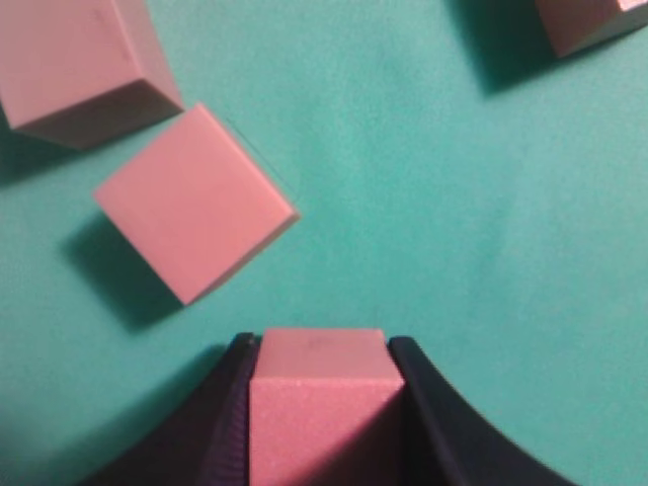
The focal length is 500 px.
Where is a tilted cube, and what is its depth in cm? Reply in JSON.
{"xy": [193, 203], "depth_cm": 10.2}
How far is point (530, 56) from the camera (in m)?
0.131
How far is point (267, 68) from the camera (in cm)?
13.2
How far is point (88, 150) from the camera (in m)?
0.132
